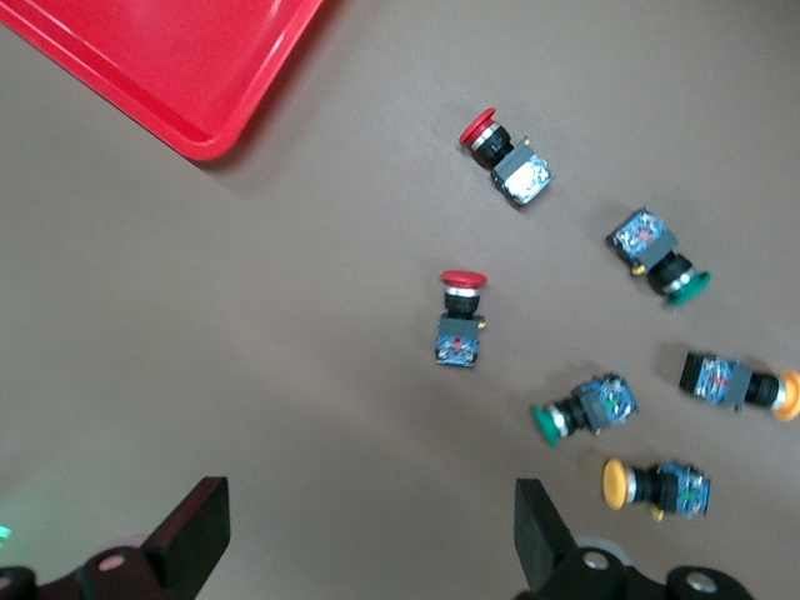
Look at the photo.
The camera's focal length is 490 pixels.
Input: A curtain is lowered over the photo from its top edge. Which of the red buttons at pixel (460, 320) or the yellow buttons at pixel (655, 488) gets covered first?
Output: the red buttons
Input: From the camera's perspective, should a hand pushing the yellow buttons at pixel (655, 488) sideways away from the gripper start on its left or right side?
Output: left
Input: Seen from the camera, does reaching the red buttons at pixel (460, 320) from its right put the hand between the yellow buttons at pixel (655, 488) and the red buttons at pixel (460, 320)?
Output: yes
